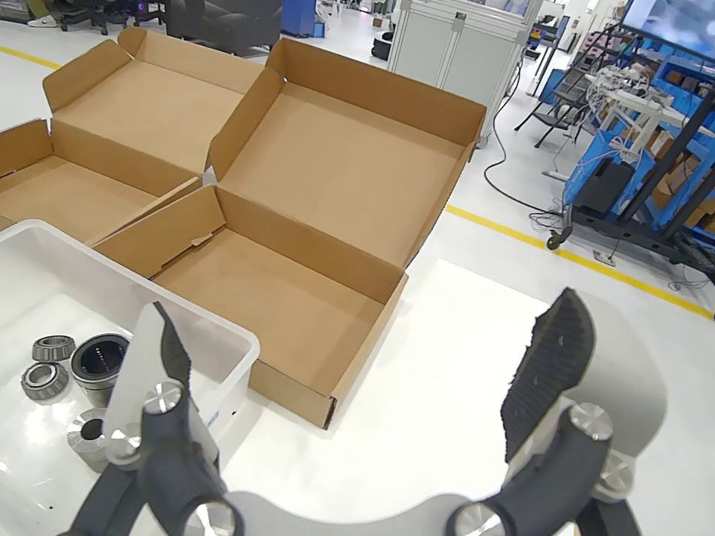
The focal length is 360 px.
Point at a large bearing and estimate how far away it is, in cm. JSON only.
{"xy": [43, 380], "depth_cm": 34.1}
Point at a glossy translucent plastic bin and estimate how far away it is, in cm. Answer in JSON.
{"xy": [29, 283], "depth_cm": 38.3}
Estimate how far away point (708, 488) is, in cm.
103.0
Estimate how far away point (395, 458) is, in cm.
35.9
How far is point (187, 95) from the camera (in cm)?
62.0
